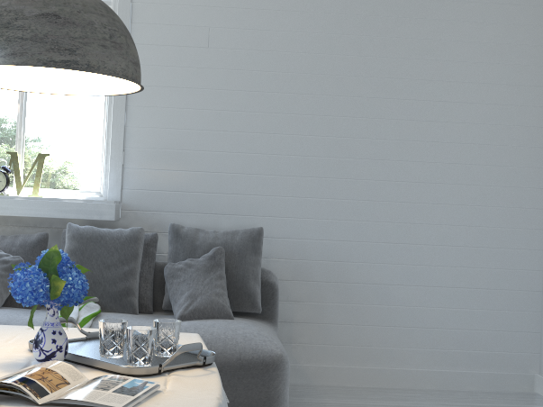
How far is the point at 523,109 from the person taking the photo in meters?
5.83

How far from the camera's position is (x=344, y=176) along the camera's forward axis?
5.73m

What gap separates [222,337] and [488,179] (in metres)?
2.46

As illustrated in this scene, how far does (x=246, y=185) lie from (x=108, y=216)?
1003mm

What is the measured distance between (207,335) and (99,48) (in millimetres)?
2476

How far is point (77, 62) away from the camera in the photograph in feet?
7.31

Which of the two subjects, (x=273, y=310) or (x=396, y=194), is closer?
(x=273, y=310)

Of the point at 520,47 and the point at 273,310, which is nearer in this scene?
the point at 273,310

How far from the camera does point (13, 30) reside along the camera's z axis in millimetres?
2196

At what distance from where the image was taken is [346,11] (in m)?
5.74

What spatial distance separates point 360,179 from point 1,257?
8.24ft

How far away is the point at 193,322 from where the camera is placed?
4.65m

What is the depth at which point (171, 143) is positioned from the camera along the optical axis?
564 cm

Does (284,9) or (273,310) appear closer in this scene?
(273,310)

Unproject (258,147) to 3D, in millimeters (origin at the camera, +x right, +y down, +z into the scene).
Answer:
(-91, -402, 5688)

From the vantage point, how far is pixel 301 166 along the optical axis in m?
5.71

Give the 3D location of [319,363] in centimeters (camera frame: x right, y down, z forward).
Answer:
(34, 113, 572)

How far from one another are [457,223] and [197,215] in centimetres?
187

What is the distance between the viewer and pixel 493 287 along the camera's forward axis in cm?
581

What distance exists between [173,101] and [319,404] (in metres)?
2.30

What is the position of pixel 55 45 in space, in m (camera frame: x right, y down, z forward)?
(-0.60, -0.44, 2.20)
